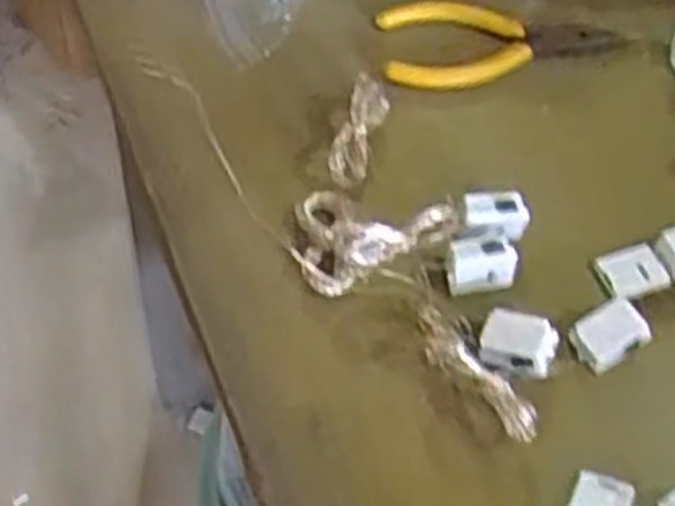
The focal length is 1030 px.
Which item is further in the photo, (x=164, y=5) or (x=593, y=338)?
(x=164, y=5)

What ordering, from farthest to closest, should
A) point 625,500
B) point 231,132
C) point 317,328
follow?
point 231,132 > point 317,328 > point 625,500

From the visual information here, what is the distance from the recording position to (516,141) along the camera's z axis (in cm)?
46.8

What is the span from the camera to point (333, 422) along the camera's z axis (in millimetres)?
383

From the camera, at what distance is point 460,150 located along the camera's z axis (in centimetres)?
46.1

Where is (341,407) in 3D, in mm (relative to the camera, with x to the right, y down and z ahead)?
(2, 58, 388)

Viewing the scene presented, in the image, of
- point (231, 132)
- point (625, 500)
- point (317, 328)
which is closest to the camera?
point (625, 500)

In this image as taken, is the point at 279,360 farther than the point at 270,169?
No

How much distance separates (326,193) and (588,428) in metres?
0.142

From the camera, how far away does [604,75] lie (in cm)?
49.0

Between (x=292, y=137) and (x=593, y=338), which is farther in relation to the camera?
(x=292, y=137)

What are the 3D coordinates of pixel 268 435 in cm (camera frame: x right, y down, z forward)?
(-2.6, 6.8, 38.1)

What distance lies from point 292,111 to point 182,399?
2.280 ft

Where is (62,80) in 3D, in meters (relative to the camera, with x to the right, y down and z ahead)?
(-0.361, -0.227, 1.354)

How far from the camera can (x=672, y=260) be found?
43.1 centimetres

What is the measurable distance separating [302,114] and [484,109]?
0.084m

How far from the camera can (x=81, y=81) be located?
1.346 m

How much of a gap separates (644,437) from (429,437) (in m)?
0.083

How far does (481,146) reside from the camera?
464 millimetres

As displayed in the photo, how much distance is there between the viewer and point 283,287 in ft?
1.361

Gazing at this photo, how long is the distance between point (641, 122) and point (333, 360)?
0.190m

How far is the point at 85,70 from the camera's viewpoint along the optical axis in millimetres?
1344

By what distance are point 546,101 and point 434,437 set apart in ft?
0.588
